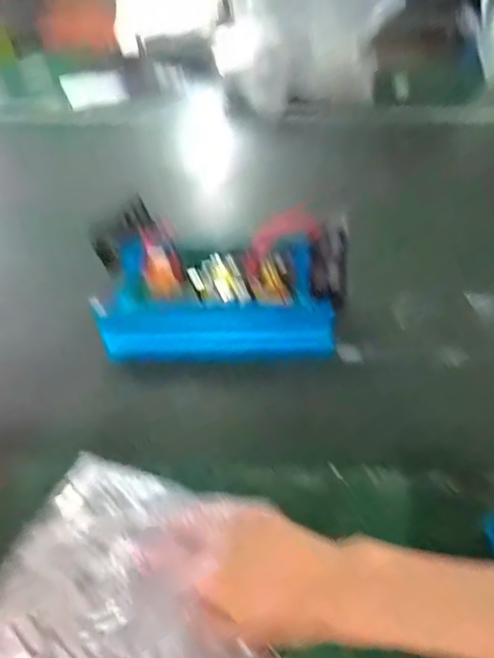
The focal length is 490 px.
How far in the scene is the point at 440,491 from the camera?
424 millimetres

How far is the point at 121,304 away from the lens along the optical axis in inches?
24.60

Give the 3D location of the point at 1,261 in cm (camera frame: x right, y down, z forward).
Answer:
(-70.1, -18.7, 148.3)

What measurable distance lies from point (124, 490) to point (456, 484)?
0.973ft

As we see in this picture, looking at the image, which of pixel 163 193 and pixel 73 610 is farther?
pixel 163 193

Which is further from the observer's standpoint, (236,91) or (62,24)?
(62,24)

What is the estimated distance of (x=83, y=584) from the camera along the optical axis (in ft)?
1.175

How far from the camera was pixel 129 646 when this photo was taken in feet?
1.114

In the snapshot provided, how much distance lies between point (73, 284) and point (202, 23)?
75.2cm

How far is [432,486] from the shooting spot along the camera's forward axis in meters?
0.428

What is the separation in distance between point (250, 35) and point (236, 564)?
104.4 cm

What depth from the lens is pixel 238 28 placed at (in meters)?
1.060

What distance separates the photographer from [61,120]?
125.3 cm

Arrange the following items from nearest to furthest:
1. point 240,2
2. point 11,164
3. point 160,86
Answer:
point 240,2, point 160,86, point 11,164

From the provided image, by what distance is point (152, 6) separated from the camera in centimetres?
122.9

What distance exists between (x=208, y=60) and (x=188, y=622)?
42.60 inches

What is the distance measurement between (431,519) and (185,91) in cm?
104.3

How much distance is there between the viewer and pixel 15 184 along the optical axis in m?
1.359

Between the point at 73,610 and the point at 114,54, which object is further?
the point at 114,54

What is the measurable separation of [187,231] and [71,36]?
0.499 meters

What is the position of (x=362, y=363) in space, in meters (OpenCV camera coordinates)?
(0.134, 0.041, 0.561)

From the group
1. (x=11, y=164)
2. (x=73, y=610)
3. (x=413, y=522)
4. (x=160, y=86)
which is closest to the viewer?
(x=73, y=610)

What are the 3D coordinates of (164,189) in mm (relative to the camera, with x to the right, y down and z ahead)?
(-213, -361, 1355)
